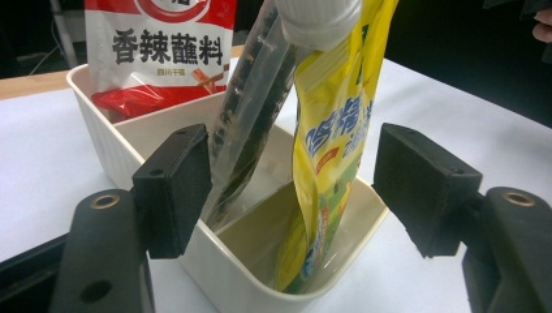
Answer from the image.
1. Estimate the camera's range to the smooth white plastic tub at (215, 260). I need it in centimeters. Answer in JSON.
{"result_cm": 12.7}
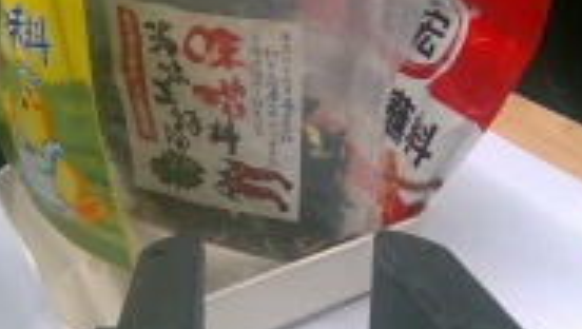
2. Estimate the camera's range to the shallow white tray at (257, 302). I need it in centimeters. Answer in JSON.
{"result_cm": 36.5}
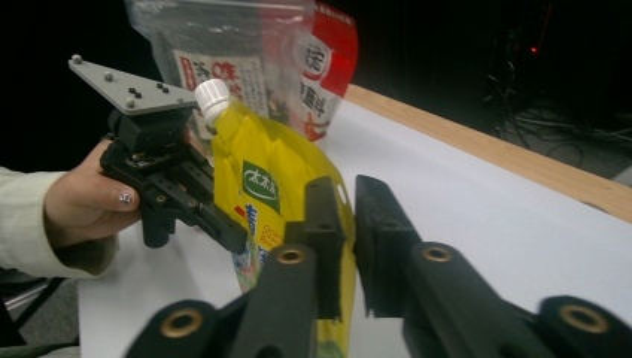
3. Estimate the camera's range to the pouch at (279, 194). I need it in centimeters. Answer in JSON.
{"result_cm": 13.8}
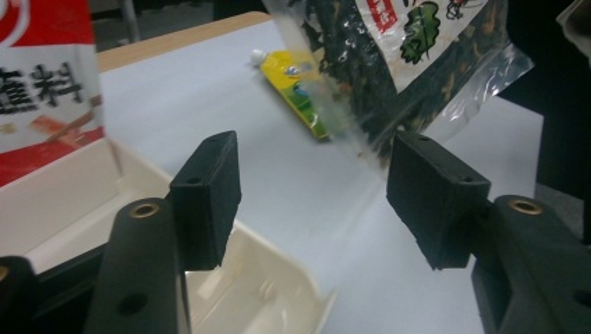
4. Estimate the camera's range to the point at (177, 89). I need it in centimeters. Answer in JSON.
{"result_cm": 38.1}
